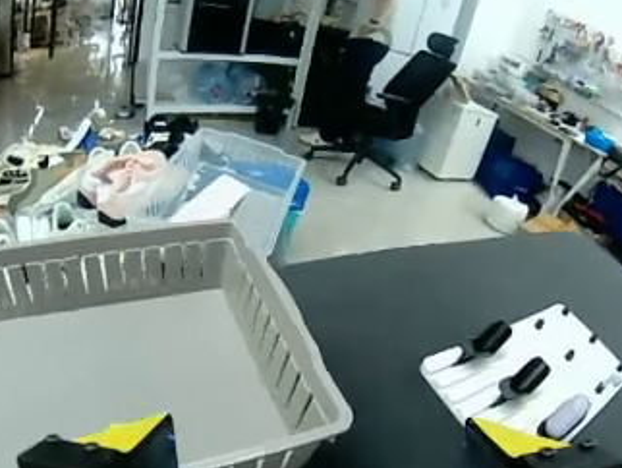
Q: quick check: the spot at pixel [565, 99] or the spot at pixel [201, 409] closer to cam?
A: spot at pixel [201, 409]
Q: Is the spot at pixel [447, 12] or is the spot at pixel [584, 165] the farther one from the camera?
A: spot at pixel [447, 12]
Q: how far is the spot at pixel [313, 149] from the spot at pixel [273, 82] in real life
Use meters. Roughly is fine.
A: 0.8
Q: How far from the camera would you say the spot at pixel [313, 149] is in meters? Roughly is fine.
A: 2.8
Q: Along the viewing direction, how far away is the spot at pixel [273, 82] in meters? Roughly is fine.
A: 3.1
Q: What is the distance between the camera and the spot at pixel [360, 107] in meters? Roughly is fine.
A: 2.7
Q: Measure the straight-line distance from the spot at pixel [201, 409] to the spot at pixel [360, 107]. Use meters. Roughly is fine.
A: 2.7
